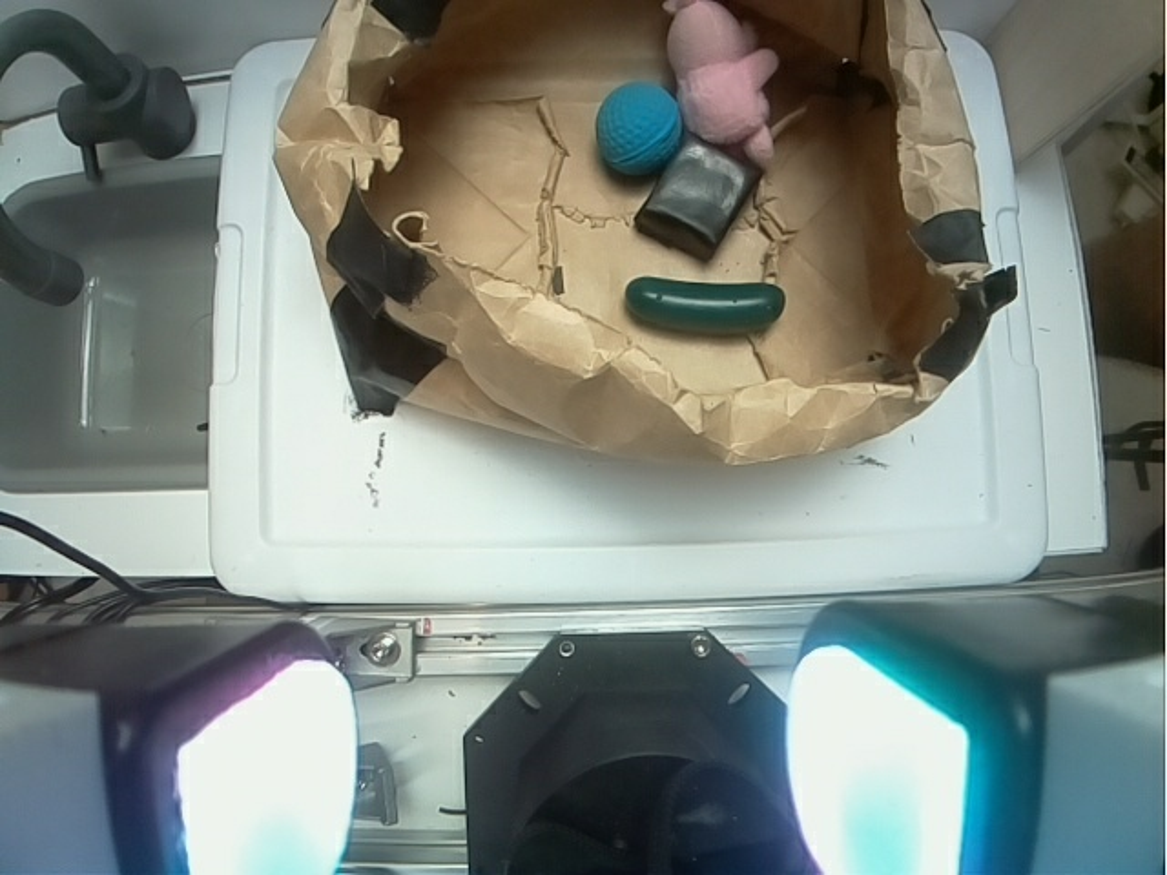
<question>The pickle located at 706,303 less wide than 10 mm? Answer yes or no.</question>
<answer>no</answer>
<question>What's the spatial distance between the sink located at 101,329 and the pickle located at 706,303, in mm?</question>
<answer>It comes to 333 mm.</answer>
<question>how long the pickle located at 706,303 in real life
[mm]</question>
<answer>It measures roughly 71 mm.</answer>
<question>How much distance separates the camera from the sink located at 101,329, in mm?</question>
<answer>Estimated at 327 mm.</answer>
